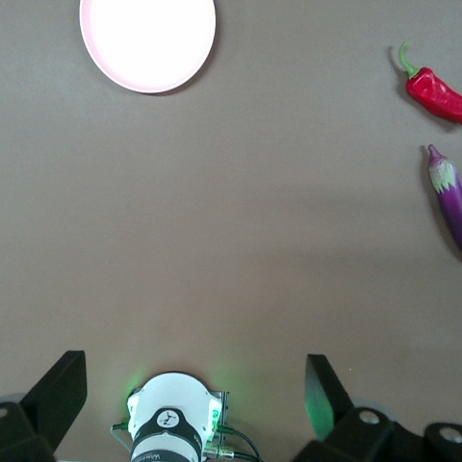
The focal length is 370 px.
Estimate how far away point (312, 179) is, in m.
0.631
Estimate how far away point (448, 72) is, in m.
0.586
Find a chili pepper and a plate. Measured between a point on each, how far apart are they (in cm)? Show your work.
Chili pepper: at (429, 90), depth ≈ 56.2 cm
Plate: at (149, 45), depth ≈ 56.3 cm
Difference across the image ≈ 43.1 cm
Depth difference = 56.3 - 56.2 = 0.1 cm
Total distance = √(difference across the image² + depth difference²) = √(43.1² + 0.1²) = 43.1 cm
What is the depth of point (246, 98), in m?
0.595
